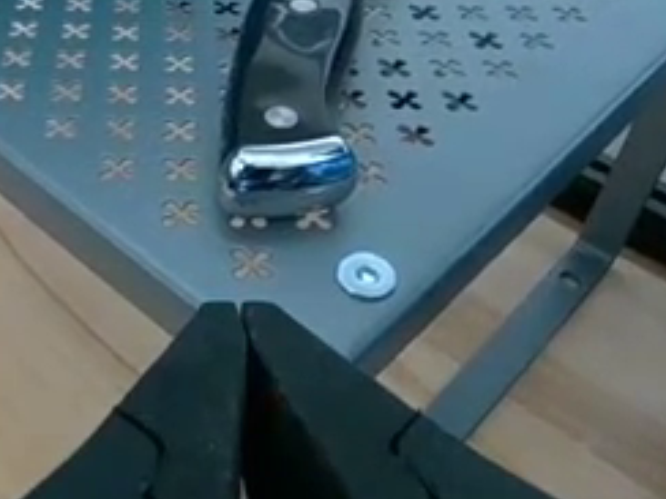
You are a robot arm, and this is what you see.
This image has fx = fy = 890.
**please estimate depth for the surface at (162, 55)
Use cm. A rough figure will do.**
18

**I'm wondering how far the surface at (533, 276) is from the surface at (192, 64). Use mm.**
202

